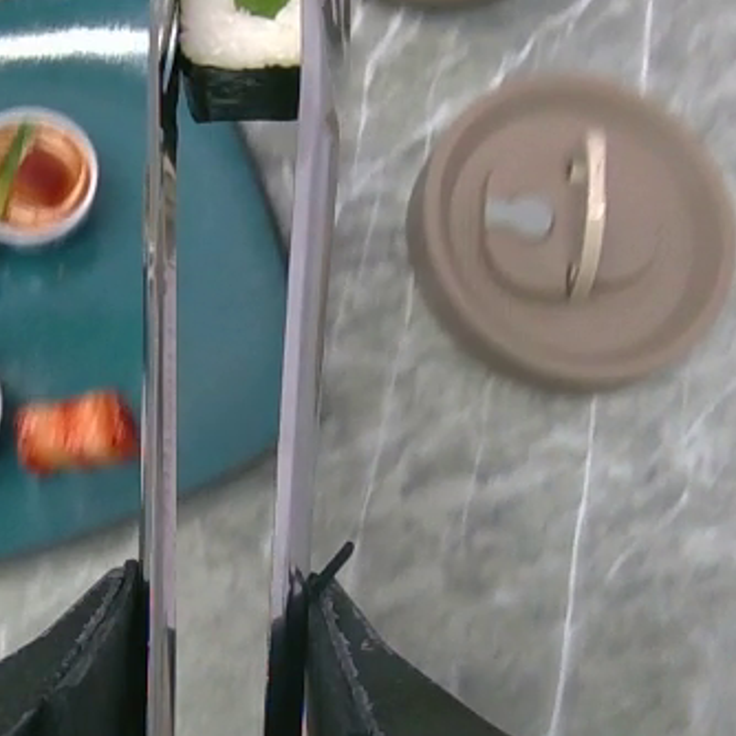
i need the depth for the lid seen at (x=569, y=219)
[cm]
Roughly 30.1 cm from the viewpoint.

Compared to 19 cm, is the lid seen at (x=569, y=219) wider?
No

